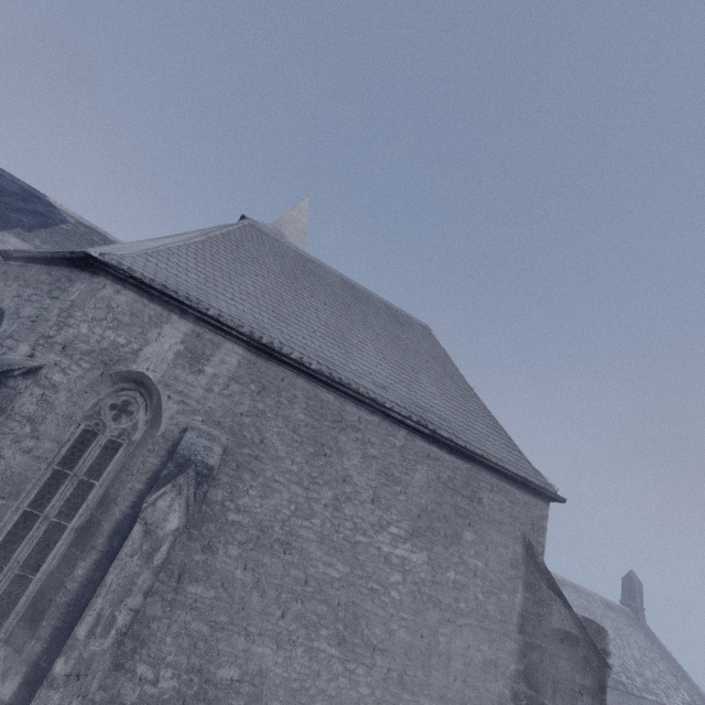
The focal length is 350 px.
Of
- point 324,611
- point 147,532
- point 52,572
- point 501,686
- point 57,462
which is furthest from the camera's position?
point 501,686

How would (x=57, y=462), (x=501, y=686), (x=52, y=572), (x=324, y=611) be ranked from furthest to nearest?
(x=501, y=686) > (x=324, y=611) > (x=57, y=462) > (x=52, y=572)

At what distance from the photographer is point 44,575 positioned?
15.2 feet

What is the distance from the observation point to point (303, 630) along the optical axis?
532 cm

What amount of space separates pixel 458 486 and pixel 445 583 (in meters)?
1.70

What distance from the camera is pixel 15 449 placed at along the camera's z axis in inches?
186

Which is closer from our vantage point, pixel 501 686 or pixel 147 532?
pixel 147 532

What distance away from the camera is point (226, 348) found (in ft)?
20.2

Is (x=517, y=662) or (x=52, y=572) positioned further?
(x=517, y=662)

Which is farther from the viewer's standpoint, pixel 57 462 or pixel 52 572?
pixel 57 462

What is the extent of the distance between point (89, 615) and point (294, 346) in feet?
14.7

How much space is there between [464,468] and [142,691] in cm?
599

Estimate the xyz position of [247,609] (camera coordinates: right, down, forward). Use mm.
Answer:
(-1534, 3751, 5141)

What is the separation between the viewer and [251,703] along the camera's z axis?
15.9ft

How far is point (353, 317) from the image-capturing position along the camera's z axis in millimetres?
9469

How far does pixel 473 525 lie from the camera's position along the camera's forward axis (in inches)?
273

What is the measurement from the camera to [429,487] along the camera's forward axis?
6.82m

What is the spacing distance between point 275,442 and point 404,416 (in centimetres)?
248

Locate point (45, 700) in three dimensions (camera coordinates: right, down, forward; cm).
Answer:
(-291, 330, 334)

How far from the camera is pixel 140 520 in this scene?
4.04m

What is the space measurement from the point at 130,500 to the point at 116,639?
1752 millimetres

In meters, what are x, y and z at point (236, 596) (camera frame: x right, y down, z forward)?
(-1.69, 3.56, 5.14)

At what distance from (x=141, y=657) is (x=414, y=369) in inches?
282
